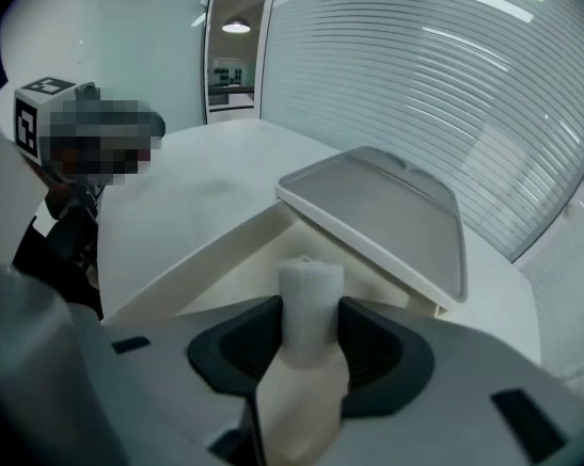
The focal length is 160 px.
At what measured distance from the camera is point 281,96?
51.2 cm

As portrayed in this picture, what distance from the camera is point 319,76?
374 mm

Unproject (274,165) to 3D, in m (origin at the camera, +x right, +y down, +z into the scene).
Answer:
(-0.041, -0.153, 0.350)

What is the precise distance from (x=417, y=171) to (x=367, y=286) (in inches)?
8.84

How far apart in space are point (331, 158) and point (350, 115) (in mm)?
332

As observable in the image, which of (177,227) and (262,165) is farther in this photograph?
(262,165)

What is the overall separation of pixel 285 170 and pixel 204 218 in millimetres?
200

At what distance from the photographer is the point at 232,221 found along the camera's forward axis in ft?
0.761

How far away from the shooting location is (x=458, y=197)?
0.279m

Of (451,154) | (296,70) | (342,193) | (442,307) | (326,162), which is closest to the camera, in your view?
(442,307)

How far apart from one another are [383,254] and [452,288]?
63mm

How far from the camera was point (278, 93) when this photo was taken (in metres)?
0.513

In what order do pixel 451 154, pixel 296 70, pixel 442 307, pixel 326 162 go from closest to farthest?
1. pixel 442 307
2. pixel 326 162
3. pixel 451 154
4. pixel 296 70

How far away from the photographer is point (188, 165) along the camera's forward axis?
0.331 metres

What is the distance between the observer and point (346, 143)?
1.458 ft

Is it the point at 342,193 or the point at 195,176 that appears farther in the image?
the point at 195,176

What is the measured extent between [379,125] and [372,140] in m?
0.048

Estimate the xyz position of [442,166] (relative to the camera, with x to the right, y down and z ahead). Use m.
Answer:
(0.370, -0.160, 0.278)

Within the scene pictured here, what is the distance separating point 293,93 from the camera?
0.472 meters

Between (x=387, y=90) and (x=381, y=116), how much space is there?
0.243ft

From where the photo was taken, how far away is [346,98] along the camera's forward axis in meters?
0.365

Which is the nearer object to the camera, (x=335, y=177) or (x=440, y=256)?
(x=440, y=256)

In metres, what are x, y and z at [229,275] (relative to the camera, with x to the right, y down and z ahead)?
(-0.065, 0.044, 0.162)
